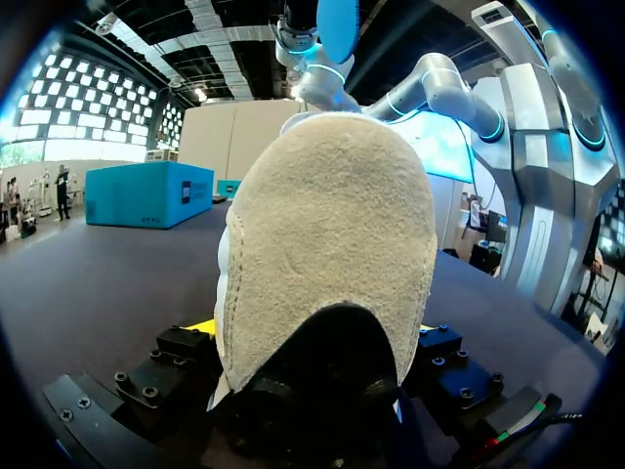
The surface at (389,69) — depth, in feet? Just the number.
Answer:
10.3
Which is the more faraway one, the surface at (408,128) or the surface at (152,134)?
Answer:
surface at (152,134)
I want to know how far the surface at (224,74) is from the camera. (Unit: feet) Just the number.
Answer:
10.9
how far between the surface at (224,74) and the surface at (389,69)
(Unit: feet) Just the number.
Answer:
12.2
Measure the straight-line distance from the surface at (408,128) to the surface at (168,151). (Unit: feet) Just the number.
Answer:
13.3
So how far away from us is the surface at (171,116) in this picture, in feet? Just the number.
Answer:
13.4
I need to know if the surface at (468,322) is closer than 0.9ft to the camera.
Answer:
Yes.
